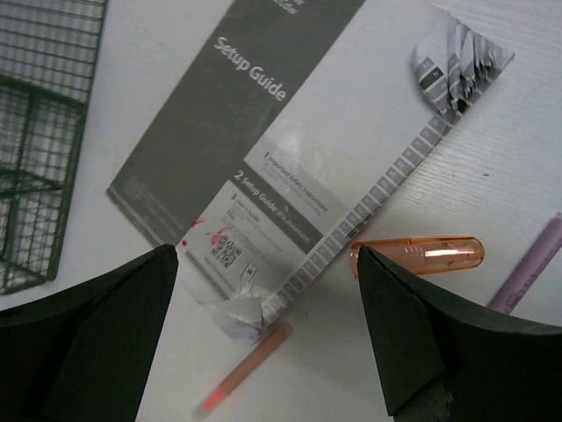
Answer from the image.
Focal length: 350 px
the grey-purple pen @ x=547, y=243 lateral offset from jaws	right: 174 mm
TCP advance needed to reach the grey-purple pen @ x=547, y=243	41 mm
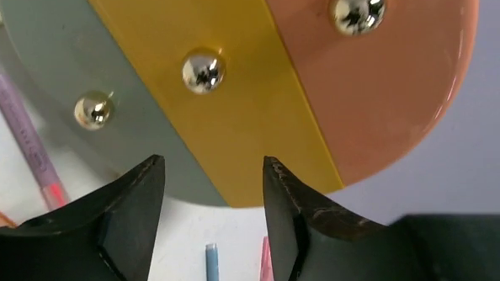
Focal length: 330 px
the purple pen @ x=5, y=92 lateral offset from jaws	left: 134 mm
TCP advance needed to reach the purple pen @ x=5, y=92	65 mm
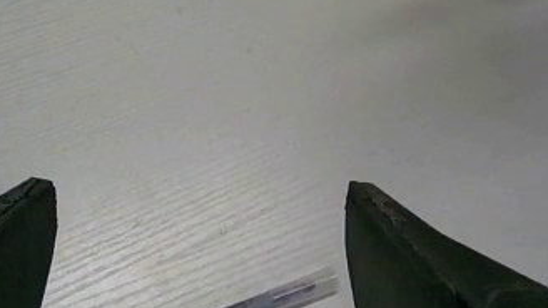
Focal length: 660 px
the grey pen @ x=313, y=288 lateral offset from jaws	right: 55 mm
TCP advance needed to reach the grey pen @ x=313, y=288	76 mm
